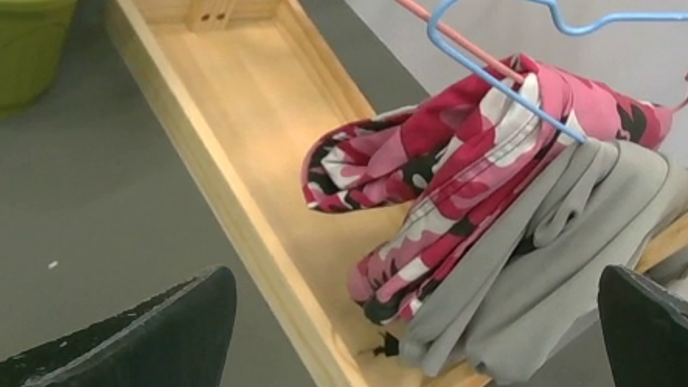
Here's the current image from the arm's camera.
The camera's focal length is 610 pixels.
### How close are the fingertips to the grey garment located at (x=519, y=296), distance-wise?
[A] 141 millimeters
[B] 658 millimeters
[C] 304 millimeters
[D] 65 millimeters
C

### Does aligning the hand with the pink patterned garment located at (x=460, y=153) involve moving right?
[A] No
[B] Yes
B

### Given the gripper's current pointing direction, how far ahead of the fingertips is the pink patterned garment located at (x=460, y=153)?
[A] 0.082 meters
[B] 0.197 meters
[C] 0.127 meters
B

